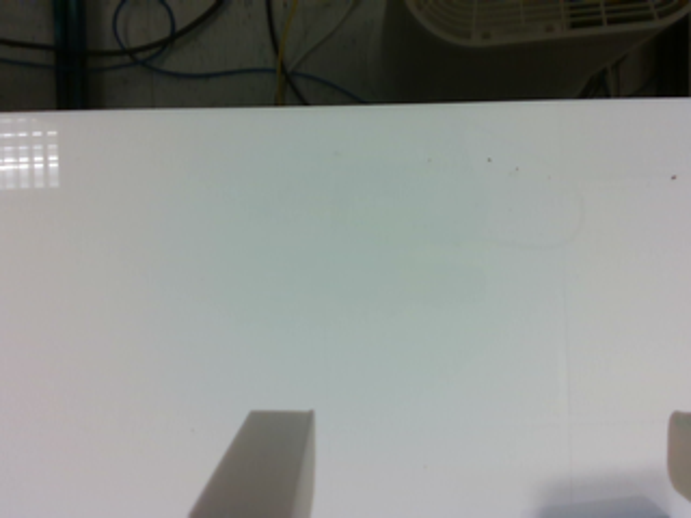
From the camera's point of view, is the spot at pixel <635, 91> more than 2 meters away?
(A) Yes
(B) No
B
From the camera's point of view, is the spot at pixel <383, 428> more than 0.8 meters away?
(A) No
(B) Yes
A
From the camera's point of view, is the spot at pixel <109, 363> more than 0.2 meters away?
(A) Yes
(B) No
A
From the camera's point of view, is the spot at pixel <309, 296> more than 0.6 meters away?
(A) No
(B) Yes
A
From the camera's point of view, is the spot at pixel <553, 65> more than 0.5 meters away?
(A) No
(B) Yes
B
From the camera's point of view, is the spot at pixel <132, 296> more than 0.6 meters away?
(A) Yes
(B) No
B
